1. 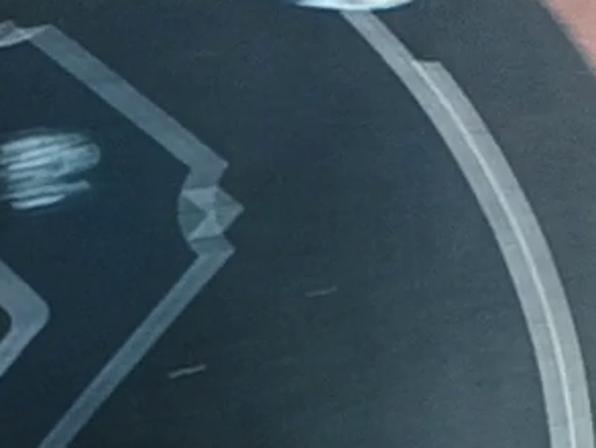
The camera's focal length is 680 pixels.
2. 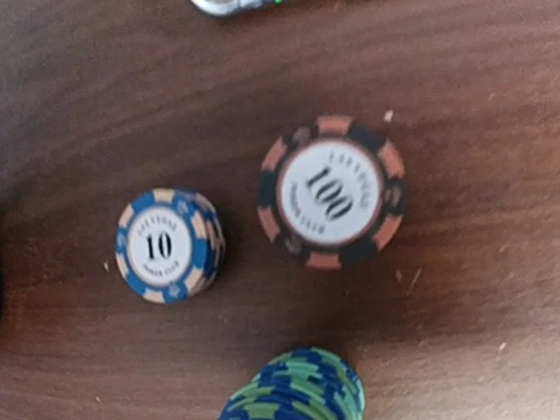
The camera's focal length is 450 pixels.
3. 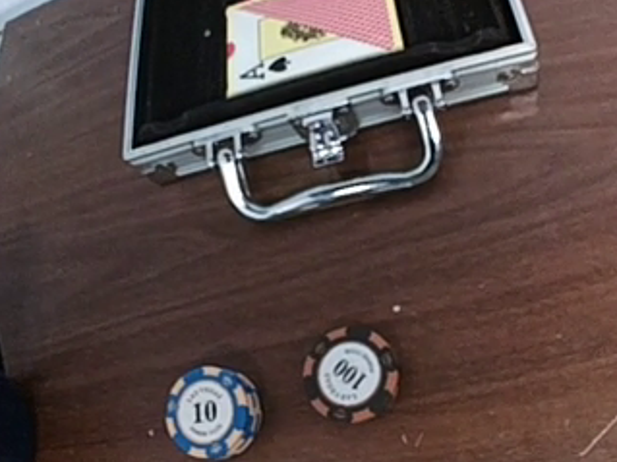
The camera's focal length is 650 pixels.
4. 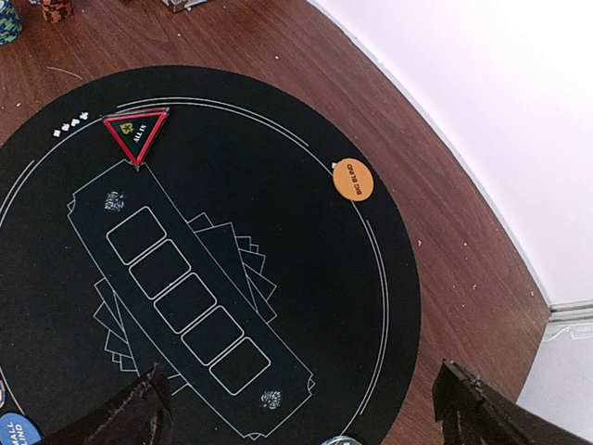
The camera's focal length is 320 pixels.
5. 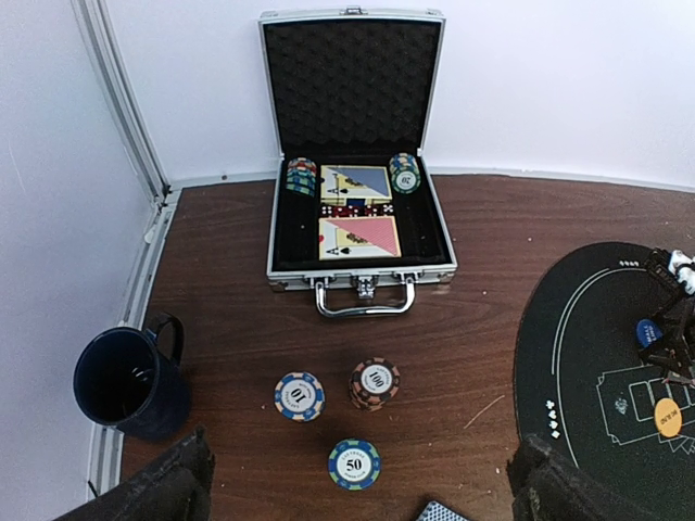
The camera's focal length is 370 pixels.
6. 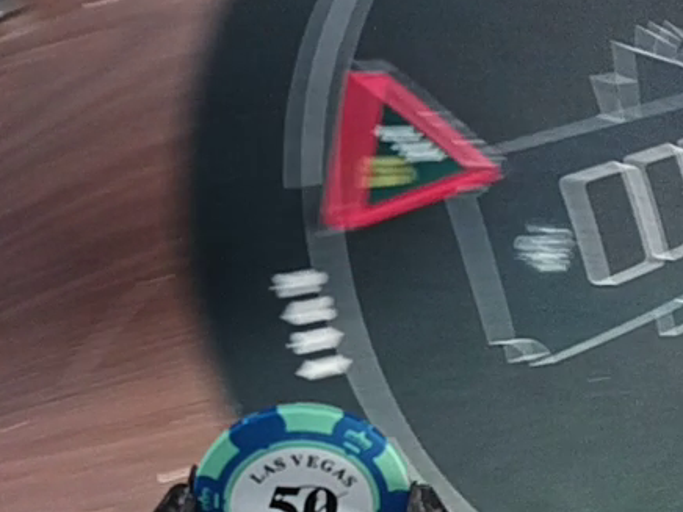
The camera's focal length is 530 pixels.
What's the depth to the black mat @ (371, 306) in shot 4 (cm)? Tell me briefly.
30.4 centimetres.
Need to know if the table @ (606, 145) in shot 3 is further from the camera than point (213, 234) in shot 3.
no
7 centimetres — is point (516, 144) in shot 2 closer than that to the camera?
no
